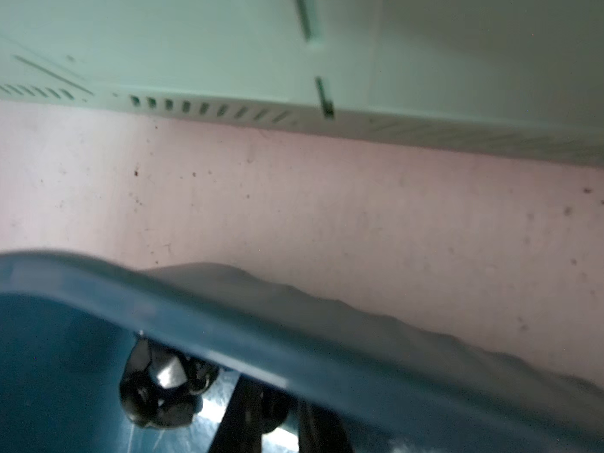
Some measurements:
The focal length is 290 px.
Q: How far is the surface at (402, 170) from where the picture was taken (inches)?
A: ~3.7 in
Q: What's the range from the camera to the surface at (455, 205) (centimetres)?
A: ~9.1 cm
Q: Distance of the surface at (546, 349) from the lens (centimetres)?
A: ~8.8 cm
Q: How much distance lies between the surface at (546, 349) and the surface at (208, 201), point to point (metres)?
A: ~0.114 m
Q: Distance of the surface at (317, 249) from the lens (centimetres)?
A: ~9.8 cm
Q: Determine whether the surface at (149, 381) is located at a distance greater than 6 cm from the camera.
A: yep
